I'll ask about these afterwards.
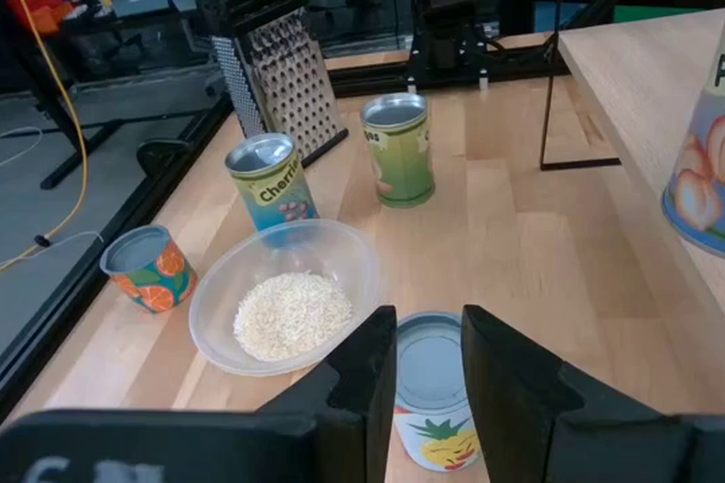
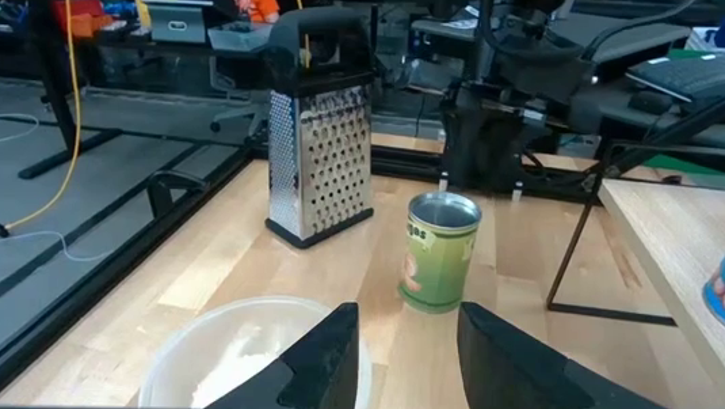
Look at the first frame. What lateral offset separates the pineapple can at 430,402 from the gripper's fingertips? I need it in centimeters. For the fingers to line up with the pineapple can at 430,402, the hand should shift 1.2 centimeters to the right.
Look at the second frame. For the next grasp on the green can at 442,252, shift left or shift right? To line up with the green can at 442,252, the gripper must shift right.
